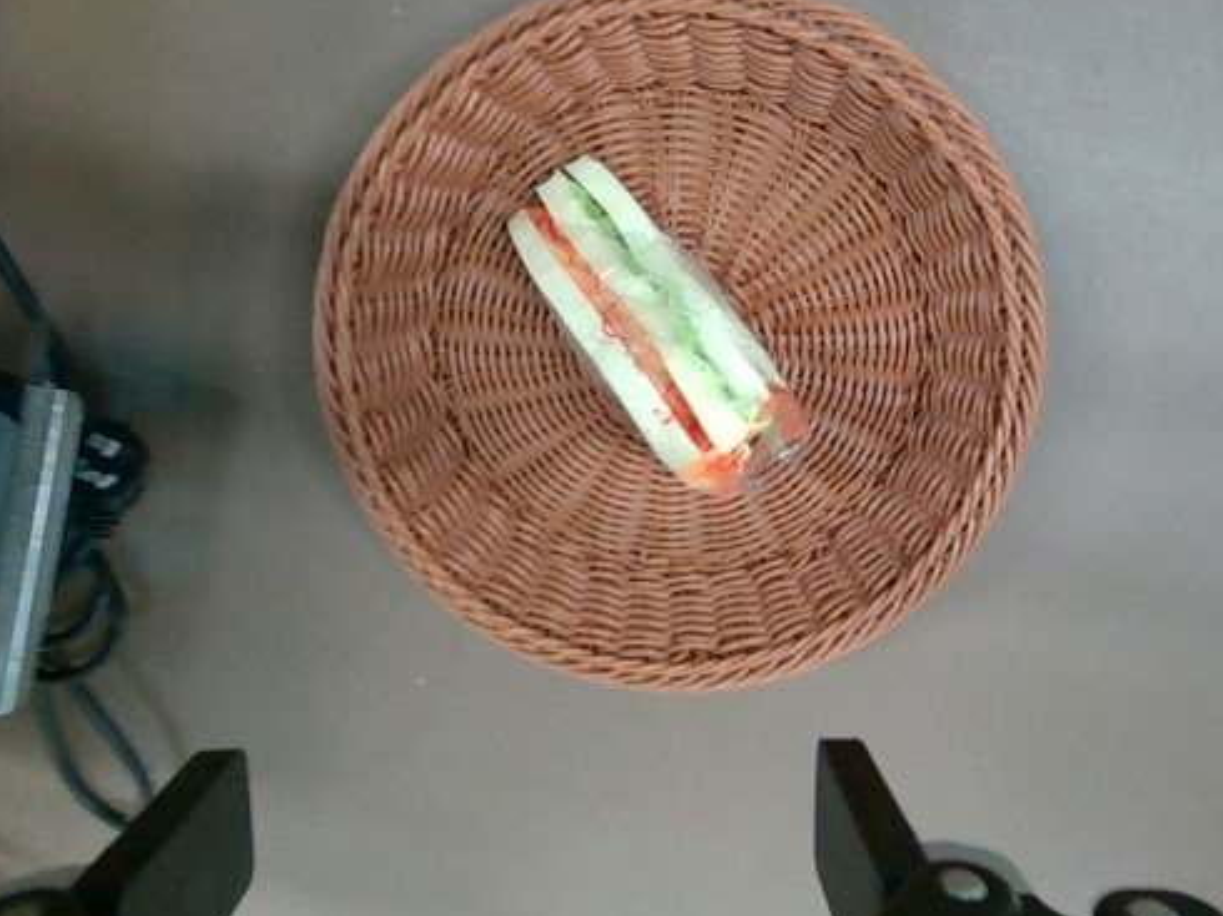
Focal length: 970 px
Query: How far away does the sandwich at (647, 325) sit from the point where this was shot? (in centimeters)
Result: Somewhere near 34.5cm.
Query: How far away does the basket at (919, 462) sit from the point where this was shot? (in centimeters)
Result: Somewhere near 42.6cm.
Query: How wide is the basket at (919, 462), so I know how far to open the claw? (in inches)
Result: My estimate is 11.4in.
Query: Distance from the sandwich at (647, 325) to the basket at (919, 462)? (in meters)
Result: approx 0.152m
